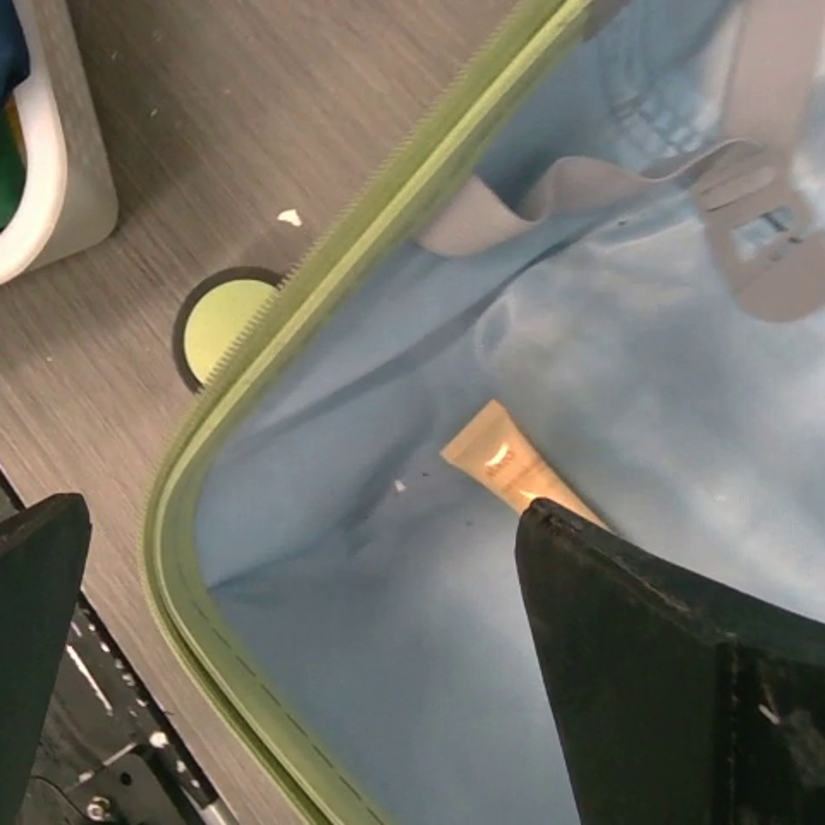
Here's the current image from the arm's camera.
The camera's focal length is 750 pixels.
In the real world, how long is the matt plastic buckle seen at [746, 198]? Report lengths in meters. 0.063 m.
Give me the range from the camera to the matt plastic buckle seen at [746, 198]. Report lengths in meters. 0.250 m.
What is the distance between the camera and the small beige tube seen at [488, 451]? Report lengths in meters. 0.283 m.
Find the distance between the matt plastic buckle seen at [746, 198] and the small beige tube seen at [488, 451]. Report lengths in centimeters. 12.3 cm.
